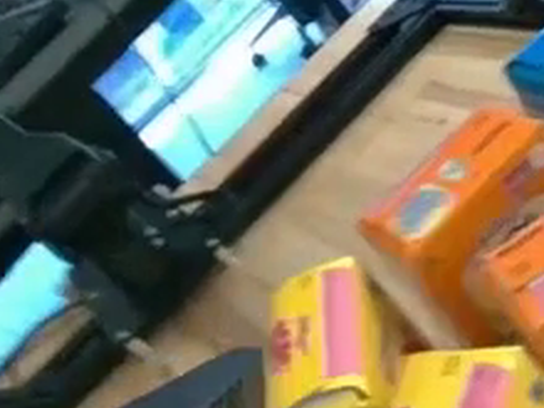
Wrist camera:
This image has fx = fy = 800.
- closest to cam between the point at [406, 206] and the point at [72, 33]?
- the point at [406, 206]
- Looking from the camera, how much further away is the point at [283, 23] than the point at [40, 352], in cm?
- 258.7 cm
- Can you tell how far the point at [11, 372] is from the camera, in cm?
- 84.1 cm
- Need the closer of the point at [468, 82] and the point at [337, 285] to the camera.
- the point at [337, 285]
